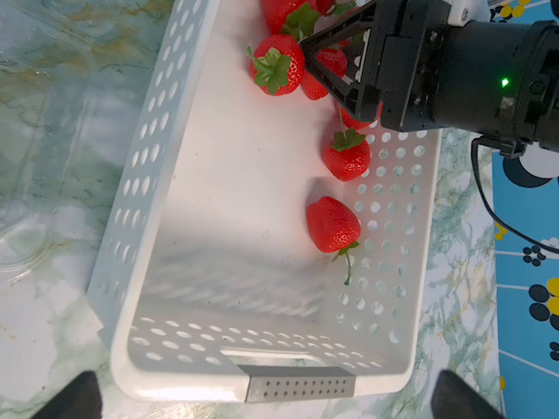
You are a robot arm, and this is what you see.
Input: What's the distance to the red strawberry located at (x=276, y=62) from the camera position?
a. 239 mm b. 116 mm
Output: a. 239 mm
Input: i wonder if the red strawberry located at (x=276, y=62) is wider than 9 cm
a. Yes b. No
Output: b. No
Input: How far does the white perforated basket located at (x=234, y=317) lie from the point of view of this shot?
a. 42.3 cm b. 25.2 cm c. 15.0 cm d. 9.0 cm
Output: b. 25.2 cm
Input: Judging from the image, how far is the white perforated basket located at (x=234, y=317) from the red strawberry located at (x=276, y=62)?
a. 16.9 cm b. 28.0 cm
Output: a. 16.9 cm
